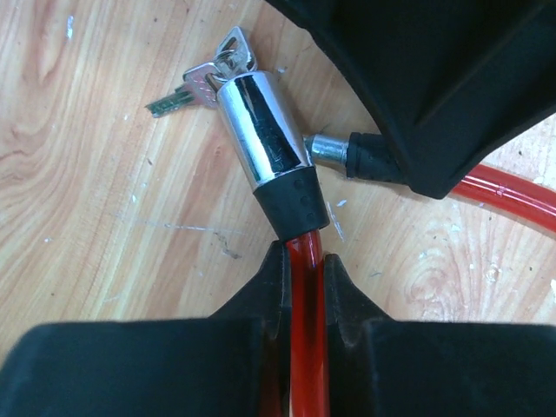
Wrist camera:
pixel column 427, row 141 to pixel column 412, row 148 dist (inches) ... 0.2
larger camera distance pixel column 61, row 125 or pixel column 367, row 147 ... pixel column 61, row 125
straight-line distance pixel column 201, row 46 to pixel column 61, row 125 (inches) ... 2.9
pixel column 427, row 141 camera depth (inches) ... 4.3
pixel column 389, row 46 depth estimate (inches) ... 3.4
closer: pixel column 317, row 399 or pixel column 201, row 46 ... pixel column 317, row 399
